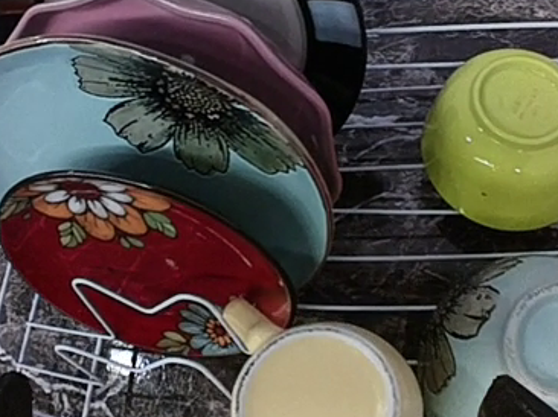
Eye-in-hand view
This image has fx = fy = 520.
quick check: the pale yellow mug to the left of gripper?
No
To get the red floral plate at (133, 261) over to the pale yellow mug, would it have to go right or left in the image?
Right
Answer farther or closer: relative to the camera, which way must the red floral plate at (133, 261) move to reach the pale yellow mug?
Closer
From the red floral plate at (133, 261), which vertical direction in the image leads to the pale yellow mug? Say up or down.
Down
